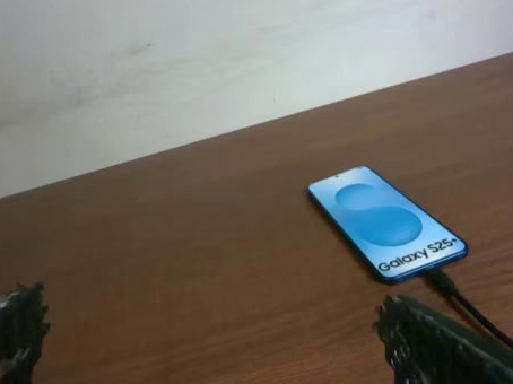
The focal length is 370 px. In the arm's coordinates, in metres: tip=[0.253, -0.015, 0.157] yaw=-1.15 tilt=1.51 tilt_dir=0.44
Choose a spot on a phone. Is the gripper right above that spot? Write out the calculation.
Phone: at (403, 242)
Where the gripper would land: below the picture
Error right in the picture ~ 0.118 m
Error up in the picture ~ 0.178 m
Picture right, in the arm's axes = (cos(yaw), sin(yaw)) = (cos(-1.15), sin(-1.15)) = (0.408, -0.913)
Picture up, in the arm's axes = (-sin(yaw), cos(yaw)) = (0.913, 0.408)
Move = error right * picture right + error up * picture up = 0.118 * (0.408, -0.913) + 0.178 * (0.913, 0.408) = (0.211, -0.035) m
Target = tip + move = (0.253, -0.015) + (0.211, -0.035) = (0.464, -0.050) m
Distance to move = sqrt(0.211**2 + (-0.035)**2) = 0.214 m
Lined up (within 0.02 m)? 0.214 >= 0.02, so no
